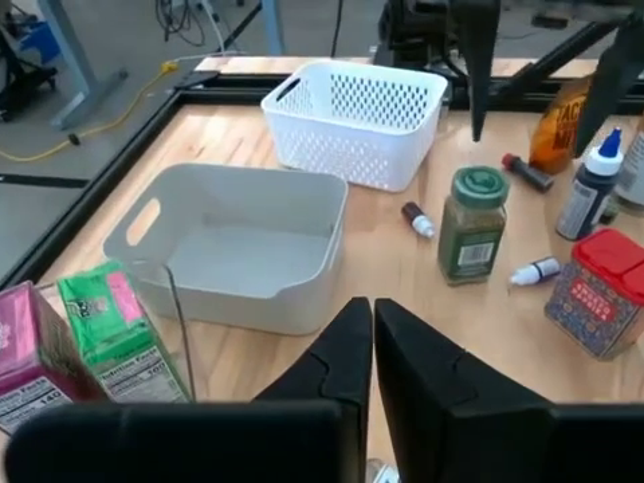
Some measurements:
**Question:** Should a hand pushing the green-lidded jar at column 474, row 213 toward the gripper rest on its right side, camera's view?
**Answer:** yes

**Question:** Would panning the wrist camera slightly left bring the red paprika tin at column 617, row 282 nearer the image centre?
**Answer:** no

**Question:** Which half, top or bottom, does the green-lidded jar at column 474, row 213 occupy after the frame is given a three-quarter turn clockwise?
**Answer:** top

